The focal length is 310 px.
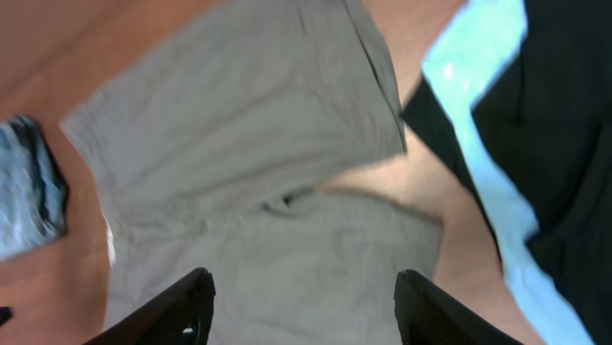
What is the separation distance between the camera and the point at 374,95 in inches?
14.22

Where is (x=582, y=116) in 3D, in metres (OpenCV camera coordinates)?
(0.246, -0.048, 0.270)

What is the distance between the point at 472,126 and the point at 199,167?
362 millimetres

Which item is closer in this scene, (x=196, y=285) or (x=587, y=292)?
(x=196, y=285)

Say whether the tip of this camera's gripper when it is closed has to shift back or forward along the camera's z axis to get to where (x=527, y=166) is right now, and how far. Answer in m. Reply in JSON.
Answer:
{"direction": "forward", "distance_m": 0.194}

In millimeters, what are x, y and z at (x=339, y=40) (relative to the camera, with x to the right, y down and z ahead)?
(44, -157, 374)

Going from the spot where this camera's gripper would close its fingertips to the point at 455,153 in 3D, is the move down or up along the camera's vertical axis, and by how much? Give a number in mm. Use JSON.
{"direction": "up", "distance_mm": 53}

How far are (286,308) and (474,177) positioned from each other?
28.4cm

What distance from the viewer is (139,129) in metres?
0.507

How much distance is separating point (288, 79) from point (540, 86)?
0.884 feet

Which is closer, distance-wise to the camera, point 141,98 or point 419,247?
point 419,247

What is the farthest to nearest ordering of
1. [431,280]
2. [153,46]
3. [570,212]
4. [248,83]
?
1. [153,46]
2. [248,83]
3. [431,280]
4. [570,212]

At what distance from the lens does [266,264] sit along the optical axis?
0.426 metres

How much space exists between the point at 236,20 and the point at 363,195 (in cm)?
29.4

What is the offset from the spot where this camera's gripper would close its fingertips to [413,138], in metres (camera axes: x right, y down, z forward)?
(0.124, -0.071, 0.252)

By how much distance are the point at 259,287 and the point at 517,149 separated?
35.0 centimetres

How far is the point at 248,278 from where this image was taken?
437mm

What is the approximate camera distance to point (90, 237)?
1.850 ft

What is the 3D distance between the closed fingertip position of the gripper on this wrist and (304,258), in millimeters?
319

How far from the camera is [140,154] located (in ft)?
1.667

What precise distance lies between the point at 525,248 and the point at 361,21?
296 millimetres

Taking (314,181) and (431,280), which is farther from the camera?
(314,181)

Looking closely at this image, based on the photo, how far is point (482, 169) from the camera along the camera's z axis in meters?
0.309

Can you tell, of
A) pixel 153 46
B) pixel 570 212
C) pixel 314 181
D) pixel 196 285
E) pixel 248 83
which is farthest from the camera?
pixel 153 46

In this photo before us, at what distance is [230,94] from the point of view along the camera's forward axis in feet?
1.433

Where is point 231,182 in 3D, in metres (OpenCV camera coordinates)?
(-0.102, 0.016, 0.442)

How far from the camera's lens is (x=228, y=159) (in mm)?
443
